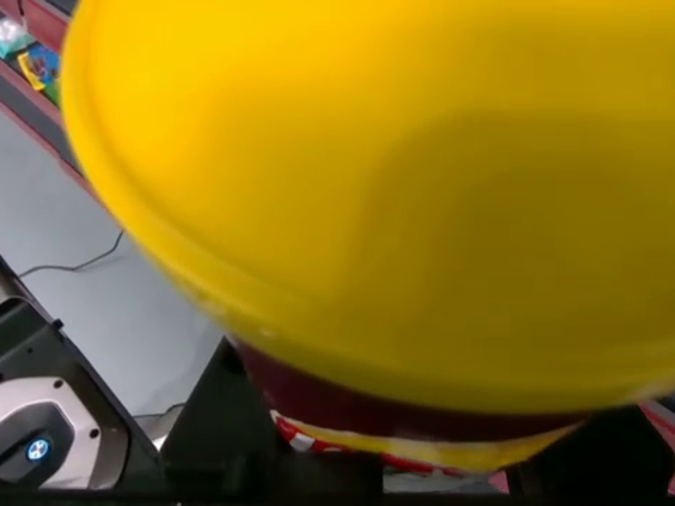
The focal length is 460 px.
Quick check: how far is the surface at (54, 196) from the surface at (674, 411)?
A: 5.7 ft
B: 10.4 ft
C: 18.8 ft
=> A
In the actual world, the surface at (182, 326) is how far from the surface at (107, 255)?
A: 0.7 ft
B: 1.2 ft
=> B
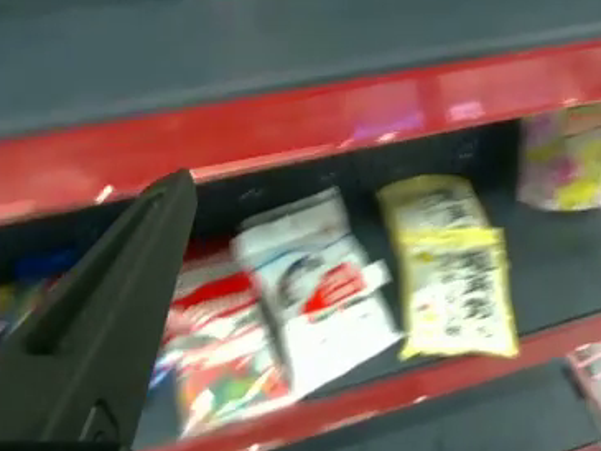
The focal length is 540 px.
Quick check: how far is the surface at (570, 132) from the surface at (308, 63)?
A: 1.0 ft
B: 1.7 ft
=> B
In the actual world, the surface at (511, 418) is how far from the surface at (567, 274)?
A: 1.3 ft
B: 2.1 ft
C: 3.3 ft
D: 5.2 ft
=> A
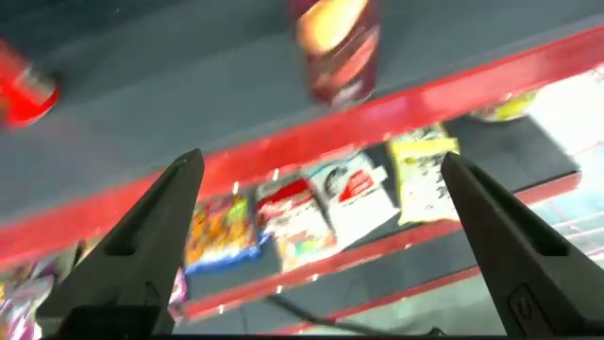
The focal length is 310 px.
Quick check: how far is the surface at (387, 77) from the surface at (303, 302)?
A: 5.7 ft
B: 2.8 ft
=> B
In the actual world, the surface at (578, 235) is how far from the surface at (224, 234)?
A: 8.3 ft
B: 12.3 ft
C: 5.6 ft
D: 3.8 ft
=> D
